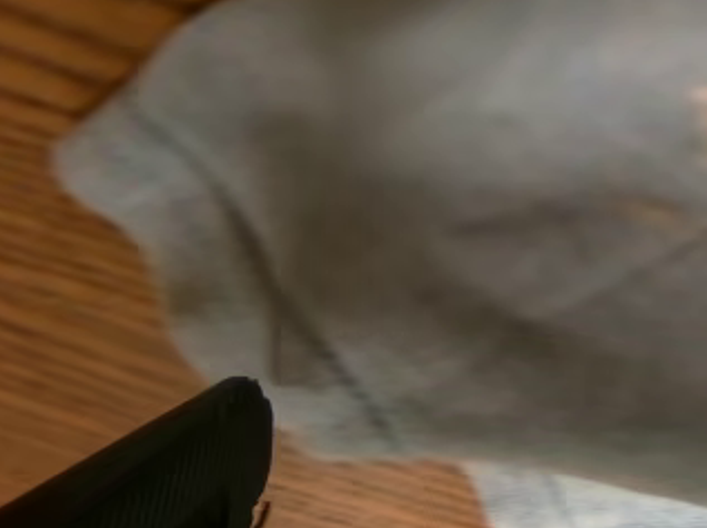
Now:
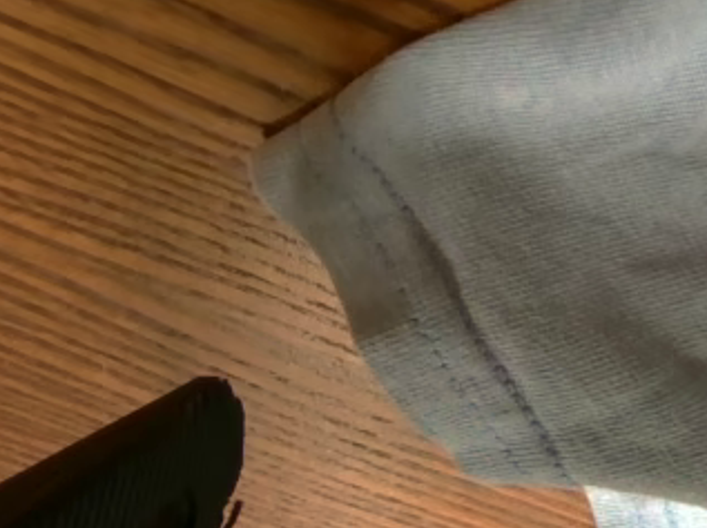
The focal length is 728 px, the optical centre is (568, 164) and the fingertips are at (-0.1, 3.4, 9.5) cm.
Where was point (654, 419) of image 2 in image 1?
[483, 385]
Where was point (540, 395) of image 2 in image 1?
[364, 367]
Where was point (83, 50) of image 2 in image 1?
out of view
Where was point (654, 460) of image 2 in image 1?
[486, 426]
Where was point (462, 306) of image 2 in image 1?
[277, 282]
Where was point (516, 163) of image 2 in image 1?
[319, 133]
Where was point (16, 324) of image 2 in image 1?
out of view
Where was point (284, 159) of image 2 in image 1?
[90, 145]
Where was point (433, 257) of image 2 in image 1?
[247, 235]
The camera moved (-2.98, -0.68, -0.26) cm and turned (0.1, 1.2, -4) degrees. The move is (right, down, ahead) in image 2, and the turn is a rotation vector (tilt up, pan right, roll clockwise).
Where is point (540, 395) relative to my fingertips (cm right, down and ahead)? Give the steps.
Same point in image 1: (364, 367)
Lens distortion: small
With the camera's turn undone = (364, 367) rotated by (-0.1, -1.2, 4) degrees = (334, 354)
Disparity in x = 334 - 540 = -206 px
Pixels from centre = 334 - 568 = -234 px
Depth = (focal length · move right - pixels from centre · move ahead) / disparity = (728 · (-2.98) - (-234) · (-0.26)) / (-206) = (-2169.44 - 60.84) / (-206) = -2230.28 / (-206) = 10.8 cm
Right of the camera = (x - centre x) · depth / focal length = (540 - 568) · 10.8 / 728 = -0.4 cm
Down from the camera = (y - centre y) · depth / focal length = (395 - 164) · 10.8 / 728 = 3.4 cm
Offset = (right, down, depth) - fingertips = (-0.4, 3.4, 10.8) - (-0.1, 3.4, 9.5) = (-0.3, 0.0, 1.3) cm
Is that point where the fingertips would close? maybe
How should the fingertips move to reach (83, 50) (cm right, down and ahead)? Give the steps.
Same point in image 1: out of view, so can't triangulate
Estimated depth ≈ 10.4 cm
Right of the camera = (x - centre x) · depth / focal length = (83 - 568) · 10.4 / 728 = -6.9 cm
Down from the camera = (y - centre y) · depth / focal length = (50 - 164) · 10.4 / 728 = -1.6 cm
Offset = (right, down, depth) - fingertips = (-6.9, -1.6, 10.4) - (-0.1, 3.4, 9.5) = (-6.8, -5.0, 0.9) cm
Is that point where the fingertips would close? no
